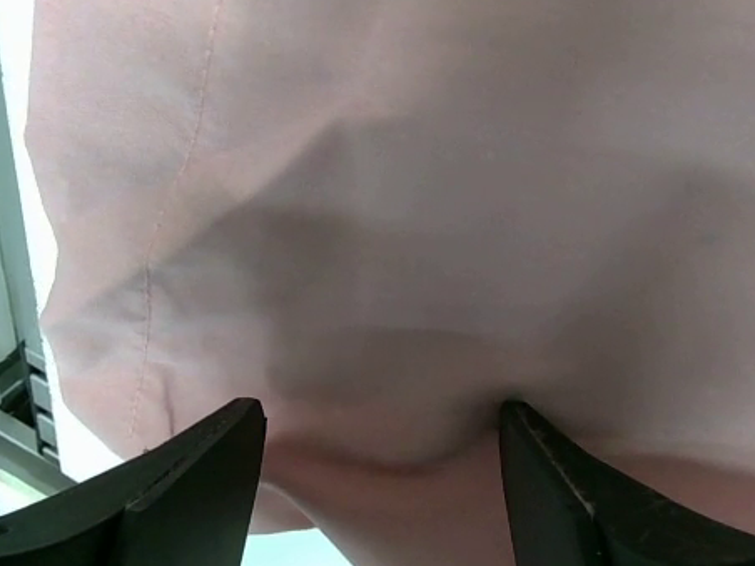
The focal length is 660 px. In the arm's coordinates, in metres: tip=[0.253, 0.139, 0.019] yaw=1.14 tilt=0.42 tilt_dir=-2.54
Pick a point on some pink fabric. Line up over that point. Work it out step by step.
Pink fabric: at (513, 184)
Going straight down, the gripper lands at: (386, 402)
Offset right in the image ≈ 0.023 m
Offset up in the image ≈ 0.055 m
Image right, in the arm's axes = (cos(yaw), sin(yaw)) = (cos(1.14), sin(1.14)) = (0.418, 0.909)
Image up, in the arm's axes = (-sin(yaw), cos(yaw)) = (-0.909, 0.418)
Move = offset right × image right + offset up × image up = 0.023 × (0.418, 0.909) + 0.055 × (-0.909, 0.418) = (-0.040, 0.044) m
Target = tip + move = (0.253, 0.139) + (-0.040, 0.044) = (0.213, 0.183) m
Distance to move = √((-0.040)² + 0.044²) = 0.059 m
Lined up before the move (within 0.02 m)? 0.059 ≥ 0.02, so no
